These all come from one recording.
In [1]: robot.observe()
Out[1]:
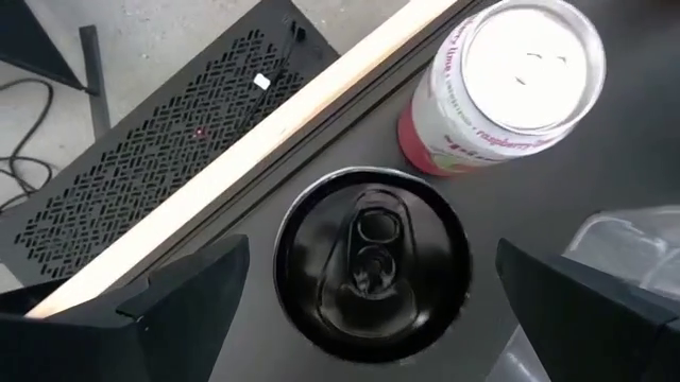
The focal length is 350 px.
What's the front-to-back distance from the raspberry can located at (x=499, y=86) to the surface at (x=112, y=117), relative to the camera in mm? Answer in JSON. {"estimate_mm": 957}
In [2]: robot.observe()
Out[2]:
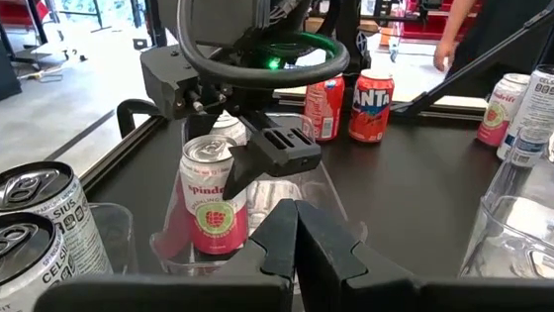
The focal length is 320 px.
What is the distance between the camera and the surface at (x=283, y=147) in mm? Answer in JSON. {"estimate_mm": 233}
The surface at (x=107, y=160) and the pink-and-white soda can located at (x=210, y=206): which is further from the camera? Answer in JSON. {"estimate": "surface at (x=107, y=160)"}
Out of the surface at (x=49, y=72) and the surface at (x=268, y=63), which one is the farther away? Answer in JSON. {"estimate": "surface at (x=49, y=72)"}
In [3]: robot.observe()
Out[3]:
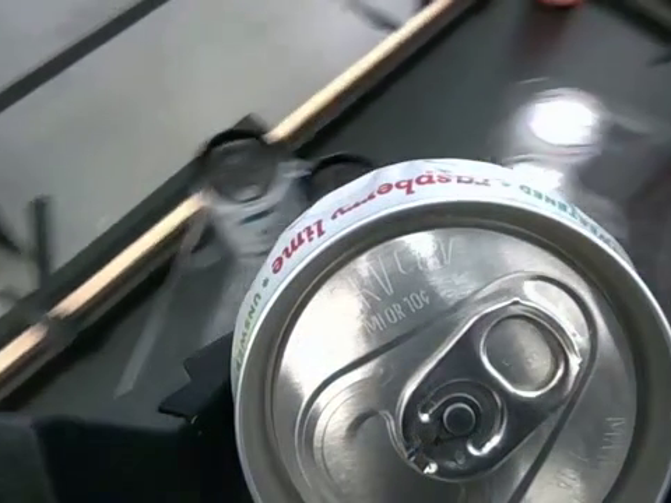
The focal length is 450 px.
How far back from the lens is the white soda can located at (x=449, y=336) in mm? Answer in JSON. {"estimate_mm": 57}
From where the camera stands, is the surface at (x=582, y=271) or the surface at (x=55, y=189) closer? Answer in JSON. {"estimate": "surface at (x=582, y=271)"}
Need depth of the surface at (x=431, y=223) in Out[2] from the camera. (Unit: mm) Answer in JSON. {"estimate_mm": 426}
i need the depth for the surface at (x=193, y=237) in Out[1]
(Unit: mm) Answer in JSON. {"estimate_mm": 237}
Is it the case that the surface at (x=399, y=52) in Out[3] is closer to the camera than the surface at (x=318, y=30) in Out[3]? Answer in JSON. {"estimate": true}
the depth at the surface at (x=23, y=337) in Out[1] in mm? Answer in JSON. {"estimate_mm": 40}
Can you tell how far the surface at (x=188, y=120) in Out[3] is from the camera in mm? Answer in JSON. {"estimate_mm": 1548}
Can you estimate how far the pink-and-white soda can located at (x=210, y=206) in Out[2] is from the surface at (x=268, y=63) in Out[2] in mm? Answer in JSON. {"estimate_mm": 157}
